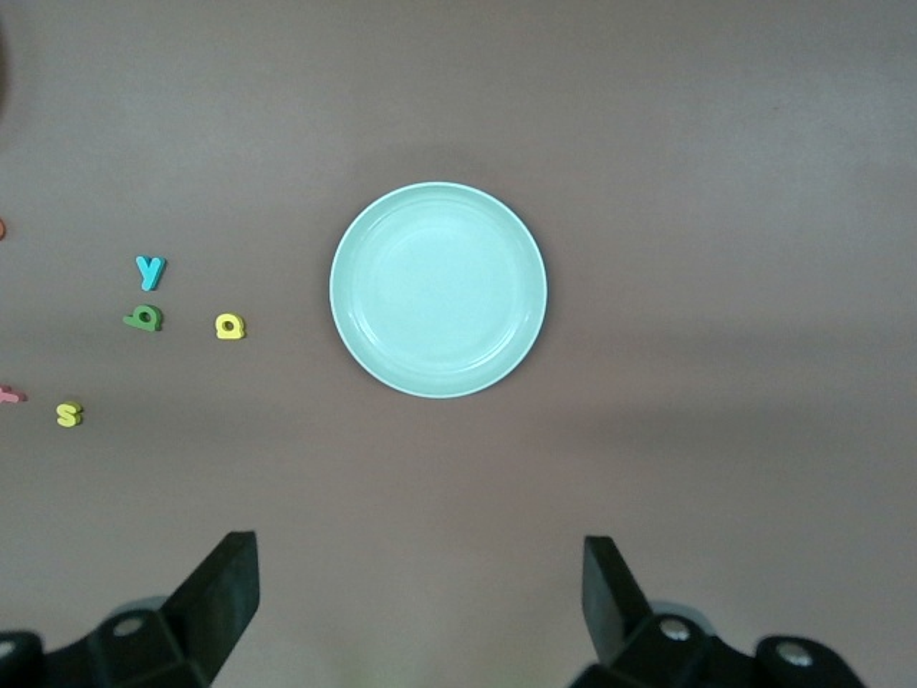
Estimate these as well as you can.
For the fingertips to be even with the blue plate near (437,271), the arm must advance 14.6 in.
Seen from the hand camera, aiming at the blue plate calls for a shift up.
